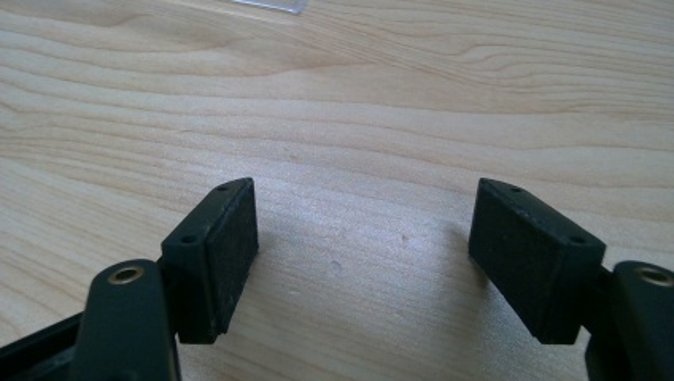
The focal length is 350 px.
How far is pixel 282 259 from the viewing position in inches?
4.29

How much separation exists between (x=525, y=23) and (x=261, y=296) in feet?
0.56

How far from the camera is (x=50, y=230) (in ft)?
0.37

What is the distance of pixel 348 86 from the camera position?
143 millimetres

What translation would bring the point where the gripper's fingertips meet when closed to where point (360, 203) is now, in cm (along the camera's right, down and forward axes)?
(-0.1, -0.2, 0.6)

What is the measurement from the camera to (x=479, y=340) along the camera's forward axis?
0.10m

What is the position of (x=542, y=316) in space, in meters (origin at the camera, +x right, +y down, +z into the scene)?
(0.041, 0.025, 0.069)

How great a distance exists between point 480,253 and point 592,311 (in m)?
0.04

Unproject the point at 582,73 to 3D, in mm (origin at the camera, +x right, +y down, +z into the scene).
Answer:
(108, -51, 150)

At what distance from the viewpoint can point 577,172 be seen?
4.97 inches

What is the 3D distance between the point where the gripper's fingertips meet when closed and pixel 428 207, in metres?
0.02

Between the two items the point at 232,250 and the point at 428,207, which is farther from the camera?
the point at 428,207

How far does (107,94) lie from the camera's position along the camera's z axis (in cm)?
14.0

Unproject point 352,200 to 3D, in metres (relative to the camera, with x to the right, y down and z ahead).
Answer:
(0.005, 0.004, 0.119)

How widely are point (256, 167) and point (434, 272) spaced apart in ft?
0.23

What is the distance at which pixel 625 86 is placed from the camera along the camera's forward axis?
147mm

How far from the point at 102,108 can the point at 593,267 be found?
165 millimetres

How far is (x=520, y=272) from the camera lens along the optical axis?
74 mm

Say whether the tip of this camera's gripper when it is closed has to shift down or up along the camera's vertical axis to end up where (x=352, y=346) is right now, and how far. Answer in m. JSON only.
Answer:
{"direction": "down", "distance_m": 0.038}

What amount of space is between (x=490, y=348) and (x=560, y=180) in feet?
0.22

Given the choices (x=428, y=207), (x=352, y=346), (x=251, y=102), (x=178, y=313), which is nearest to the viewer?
(x=178, y=313)

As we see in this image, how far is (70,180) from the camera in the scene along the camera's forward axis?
0.12 metres

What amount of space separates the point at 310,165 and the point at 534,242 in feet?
0.25

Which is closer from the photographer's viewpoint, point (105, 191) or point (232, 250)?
point (232, 250)

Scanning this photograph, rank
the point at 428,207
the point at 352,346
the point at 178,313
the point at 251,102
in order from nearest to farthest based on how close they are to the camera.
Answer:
the point at 178,313, the point at 352,346, the point at 428,207, the point at 251,102

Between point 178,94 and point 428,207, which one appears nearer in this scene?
point 428,207

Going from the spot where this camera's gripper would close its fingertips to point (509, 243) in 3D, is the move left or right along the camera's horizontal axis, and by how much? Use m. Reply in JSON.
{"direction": "right", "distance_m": 0.030}
